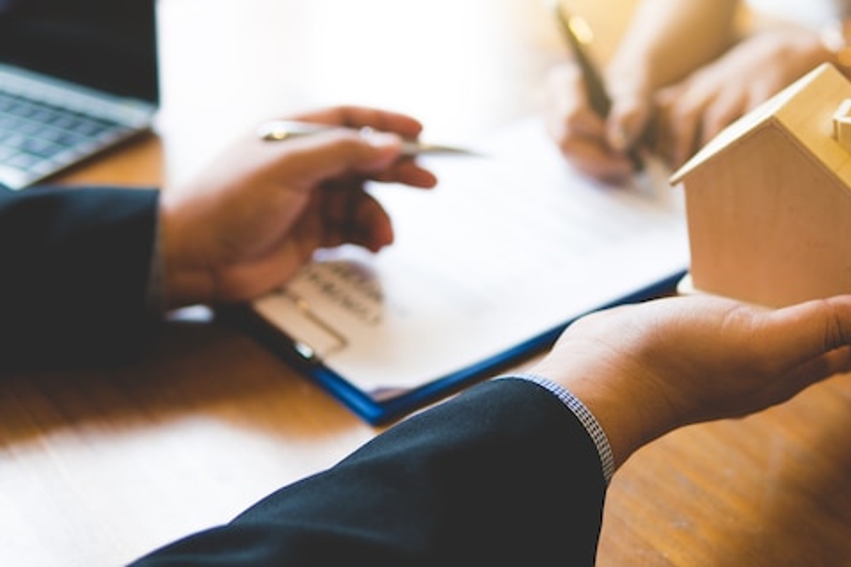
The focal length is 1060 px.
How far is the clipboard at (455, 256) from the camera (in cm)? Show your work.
Endpoints: (280, 355), (639, 186)
Physical size: about 29.6 cm
Size in the image = sqrt((639 - 280)^2 + (355 - 186)^2) = 397 px
Depth = focal length * physical size / size in the image = 1060 * 29.6 / 397 = 79.0 cm
